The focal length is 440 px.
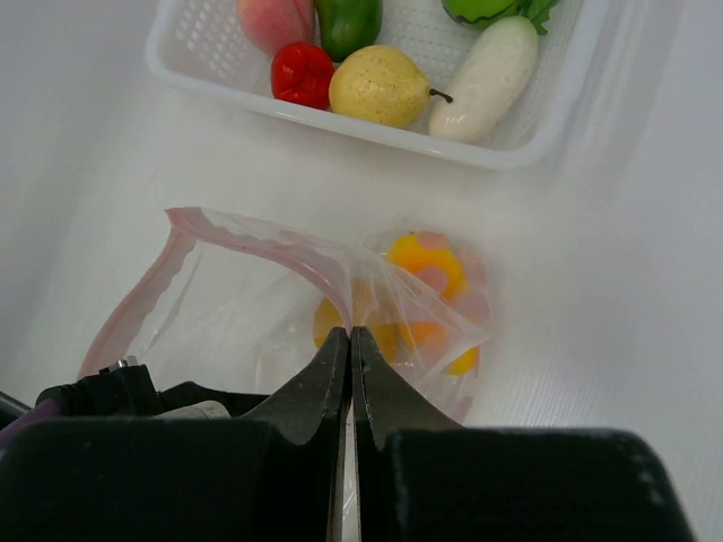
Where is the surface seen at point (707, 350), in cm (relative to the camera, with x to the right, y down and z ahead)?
(27.2, 6.0, 34.4)

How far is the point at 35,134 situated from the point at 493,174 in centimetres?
52.8

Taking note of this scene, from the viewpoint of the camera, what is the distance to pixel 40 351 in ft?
1.529

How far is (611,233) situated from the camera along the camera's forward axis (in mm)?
374

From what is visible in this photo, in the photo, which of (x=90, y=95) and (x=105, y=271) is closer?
(x=105, y=271)

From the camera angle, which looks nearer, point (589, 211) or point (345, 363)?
point (345, 363)

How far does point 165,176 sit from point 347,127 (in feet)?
0.820

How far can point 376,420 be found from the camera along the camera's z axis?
7.6cm

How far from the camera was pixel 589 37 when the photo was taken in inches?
11.99

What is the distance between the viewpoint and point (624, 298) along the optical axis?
363mm

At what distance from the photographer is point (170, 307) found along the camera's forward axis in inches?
17.66

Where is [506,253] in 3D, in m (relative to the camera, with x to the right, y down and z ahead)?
(0.128, -0.019, 0.388)

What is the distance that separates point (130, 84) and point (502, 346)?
495 millimetres

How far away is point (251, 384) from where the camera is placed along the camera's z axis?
417 millimetres

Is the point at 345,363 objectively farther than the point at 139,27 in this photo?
No

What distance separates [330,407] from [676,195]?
40.4 centimetres

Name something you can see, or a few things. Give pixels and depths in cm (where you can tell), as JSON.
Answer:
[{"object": "clear zip-top bag", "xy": [238, 306]}, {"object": "pink zip strip", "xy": [272, 250]}, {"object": "white radish", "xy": [486, 73], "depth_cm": 36.1}, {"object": "red tomato", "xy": [302, 73], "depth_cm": 39.0}, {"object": "yellow pear", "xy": [379, 85], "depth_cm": 35.7}]

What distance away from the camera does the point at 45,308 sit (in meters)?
0.474
